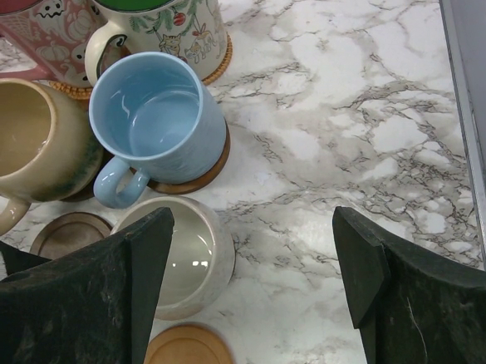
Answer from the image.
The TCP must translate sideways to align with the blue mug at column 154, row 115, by 107 mm left.
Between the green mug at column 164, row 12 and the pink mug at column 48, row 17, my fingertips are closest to the green mug.
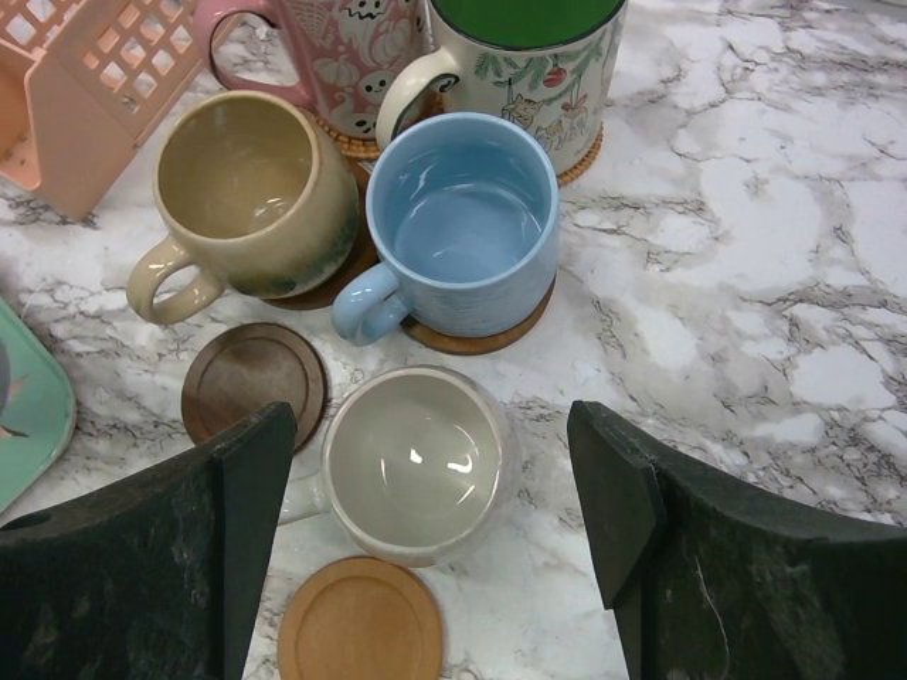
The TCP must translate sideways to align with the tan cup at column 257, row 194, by 112 mm left.
